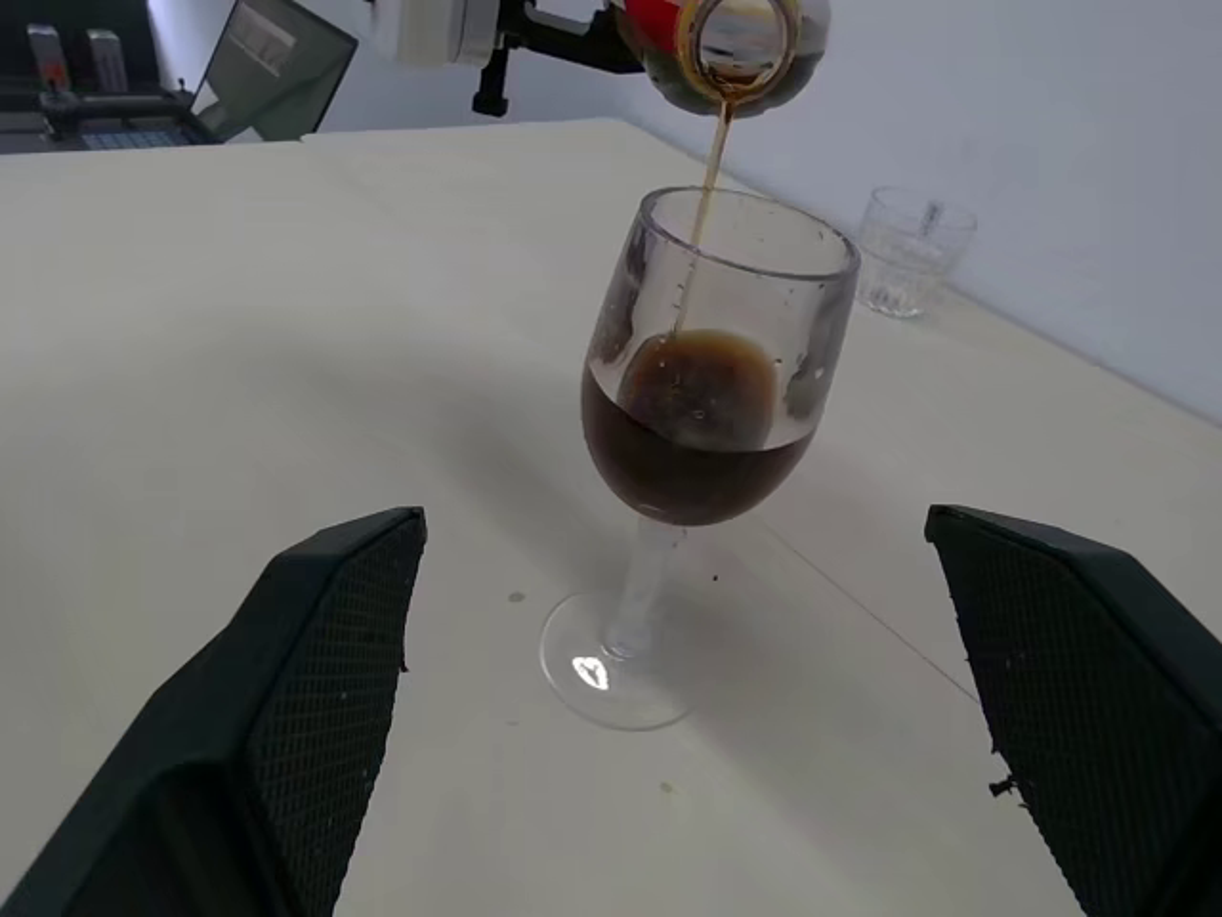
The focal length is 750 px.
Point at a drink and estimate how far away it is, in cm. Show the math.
Position in the image: (676, 440)
Edge pixels: (600, 469), (776, 389)
Apparent size = sqrt((776 - 600)**2 + (469 - 389)**2) = 193 px
Physical size ~ 5.3 cm
Distance from the camera = focal length * physical size / apparent size = 750 * 5.3 / 193 = 20.6 cm
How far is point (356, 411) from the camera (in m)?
0.374
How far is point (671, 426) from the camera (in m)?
0.190
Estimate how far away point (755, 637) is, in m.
0.304
